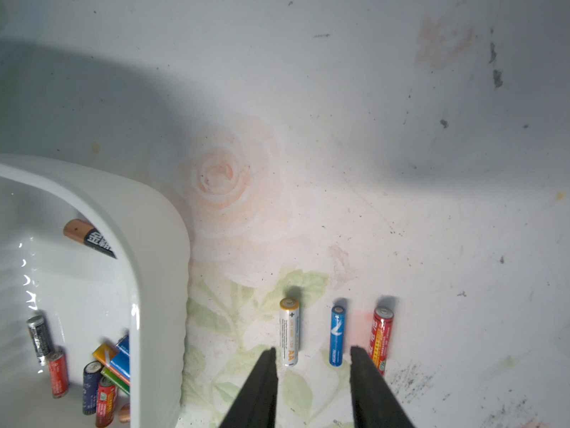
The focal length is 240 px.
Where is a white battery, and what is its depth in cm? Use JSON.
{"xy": [288, 304], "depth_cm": 17.4}
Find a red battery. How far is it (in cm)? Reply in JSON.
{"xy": [56, 357], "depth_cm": 21.5}
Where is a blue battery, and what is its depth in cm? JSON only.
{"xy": [338, 311], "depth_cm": 17.4}
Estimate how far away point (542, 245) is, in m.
0.153
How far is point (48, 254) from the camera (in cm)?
19.4
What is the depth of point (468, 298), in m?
0.168
